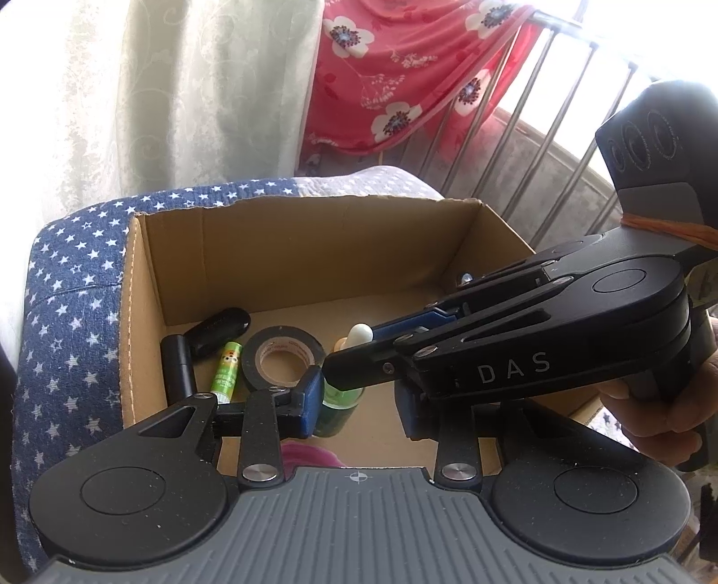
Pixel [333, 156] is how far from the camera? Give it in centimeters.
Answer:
It's 133.3 centimeters away.
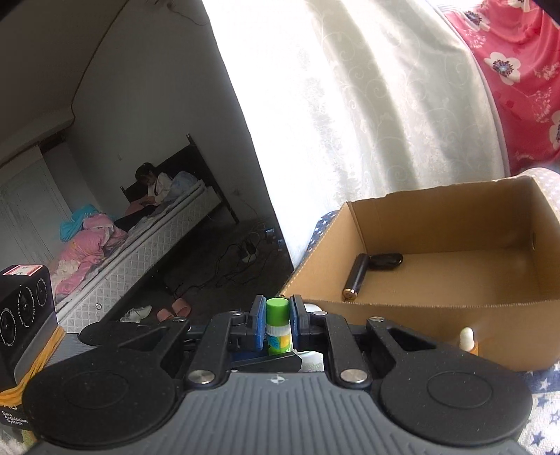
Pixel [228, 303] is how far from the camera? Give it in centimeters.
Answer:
It's 140.5 centimeters away.
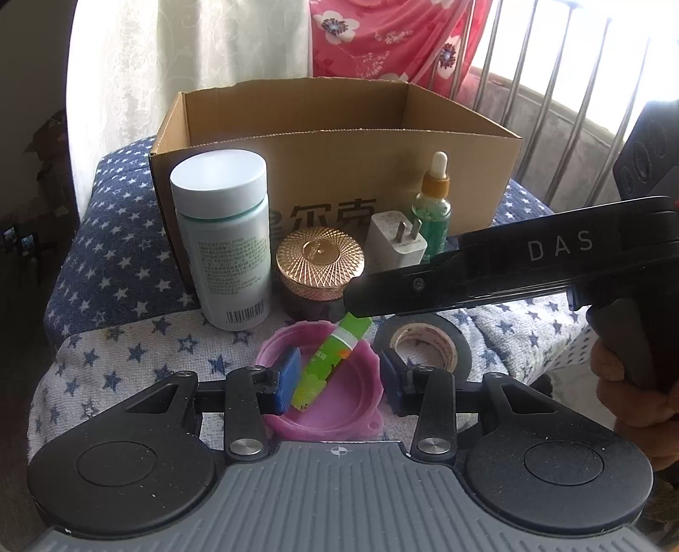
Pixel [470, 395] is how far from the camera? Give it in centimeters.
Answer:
It's 9.1 centimeters away.
